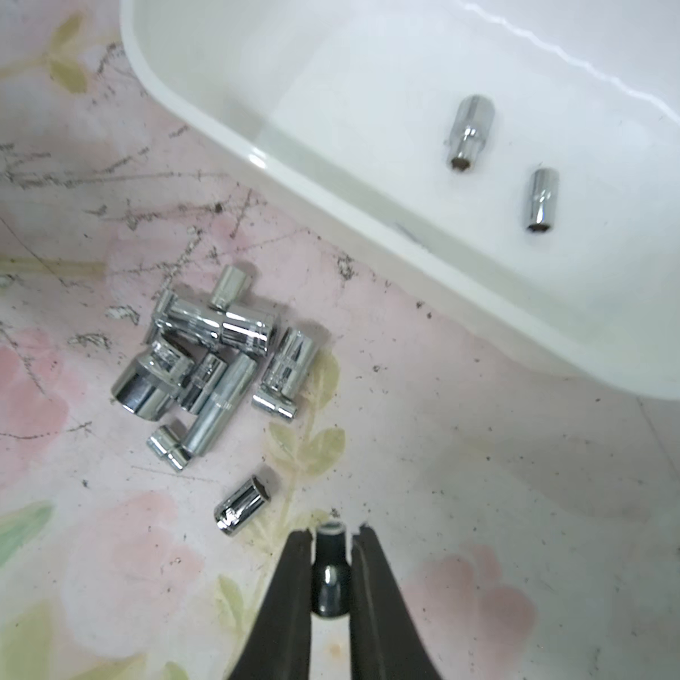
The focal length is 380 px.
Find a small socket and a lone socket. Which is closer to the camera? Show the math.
Small socket: pixel (330, 579), depth ≈ 8.4 cm
Lone socket: pixel (245, 505), depth ≈ 16.4 cm
Depths: 8.4 < 16.4
Closer: small socket
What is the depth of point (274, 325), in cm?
16.9
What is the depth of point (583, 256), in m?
0.176
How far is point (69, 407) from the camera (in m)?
0.181
